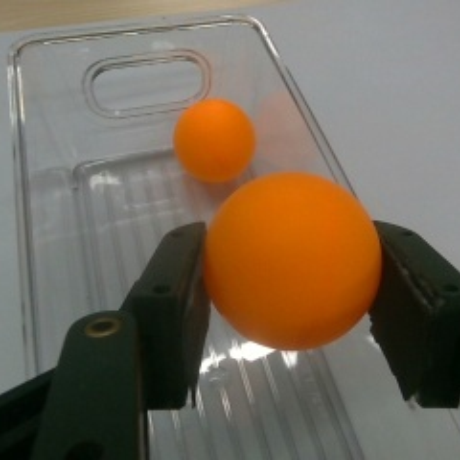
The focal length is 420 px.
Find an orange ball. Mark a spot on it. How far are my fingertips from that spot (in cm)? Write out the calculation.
Where the fingertips would meet: at (282, 257), depth ≈ 11.4 cm
Orange ball: at (215, 137), depth ≈ 19.0 cm
Ahead = object depth - fingertip depth = 19.0 - 11.4 = 7.6 cm
Right of the fingertips ≈ -2.4 cm
Down from the fingertips ≈ -5.0 cm
Straight-line distance = sqrt(ahead^2 + right^2 + down^2) = sqrt(7.6^2 + (-2.4)^2 + (-5.0)^2) = 9.4 cm
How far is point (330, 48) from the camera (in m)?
0.28
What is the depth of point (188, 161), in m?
0.20
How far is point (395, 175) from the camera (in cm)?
23.6
